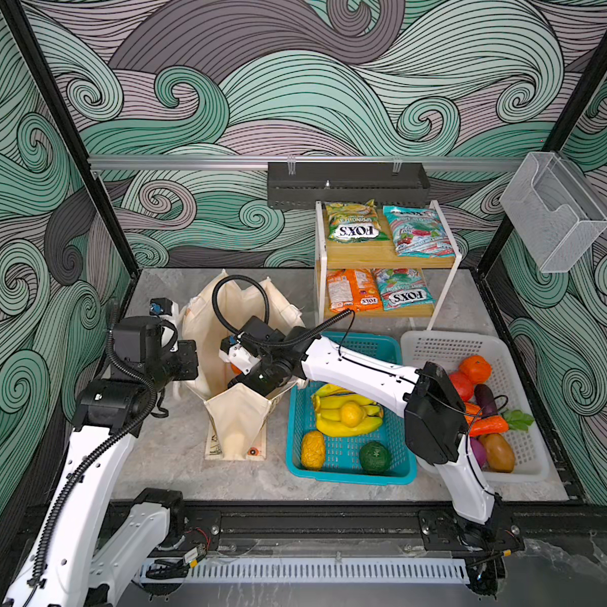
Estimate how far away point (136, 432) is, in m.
0.49
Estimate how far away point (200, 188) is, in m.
1.05
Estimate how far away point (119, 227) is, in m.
1.13
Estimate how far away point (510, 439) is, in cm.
83.3
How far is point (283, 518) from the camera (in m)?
0.78
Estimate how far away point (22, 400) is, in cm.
77.3
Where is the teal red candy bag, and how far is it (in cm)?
(420, 233), 79.0 cm
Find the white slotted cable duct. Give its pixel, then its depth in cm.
(173, 571), 73.3 cm
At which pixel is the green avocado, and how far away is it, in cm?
(375, 458), 79.2 cm
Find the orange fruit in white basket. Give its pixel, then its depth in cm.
(475, 367), 92.9 cm
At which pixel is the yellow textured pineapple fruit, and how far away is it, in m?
(313, 447), 0.812 m
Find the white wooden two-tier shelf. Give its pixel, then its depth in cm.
(398, 260), 78.5 cm
